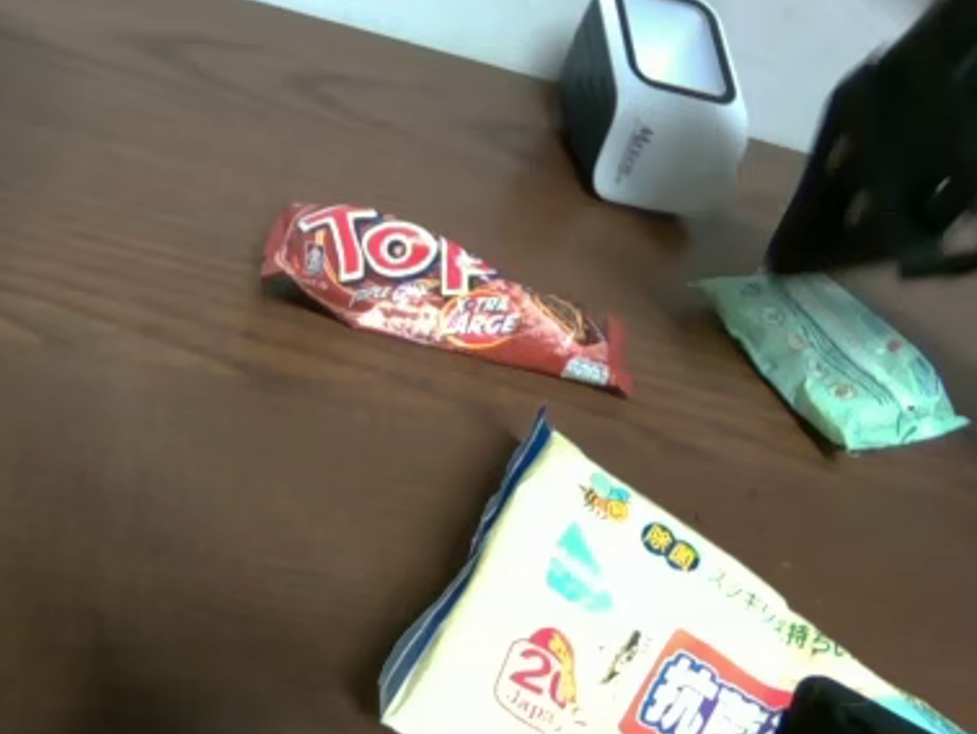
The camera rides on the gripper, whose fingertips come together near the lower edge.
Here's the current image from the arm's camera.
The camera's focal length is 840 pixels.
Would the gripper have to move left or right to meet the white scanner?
right

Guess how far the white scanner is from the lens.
approx. 445 millimetres

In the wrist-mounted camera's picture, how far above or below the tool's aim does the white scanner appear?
up by 37 millimetres

